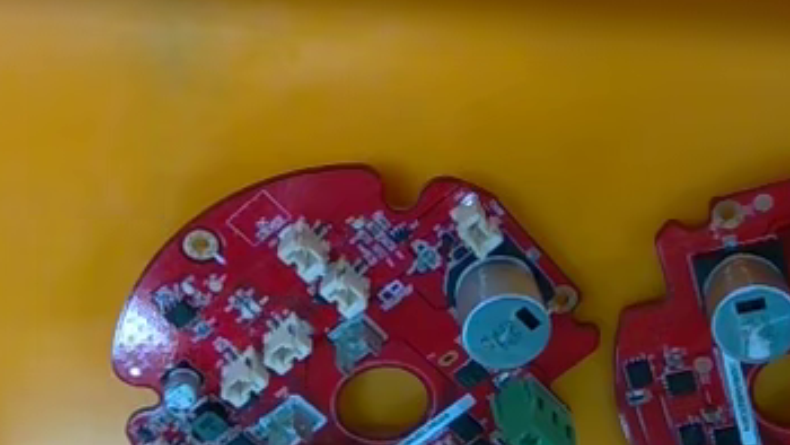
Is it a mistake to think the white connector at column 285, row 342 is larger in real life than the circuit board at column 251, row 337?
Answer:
yes
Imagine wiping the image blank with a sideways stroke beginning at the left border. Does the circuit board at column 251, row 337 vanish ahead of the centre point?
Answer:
yes
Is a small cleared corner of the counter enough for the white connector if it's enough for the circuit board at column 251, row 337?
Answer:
yes
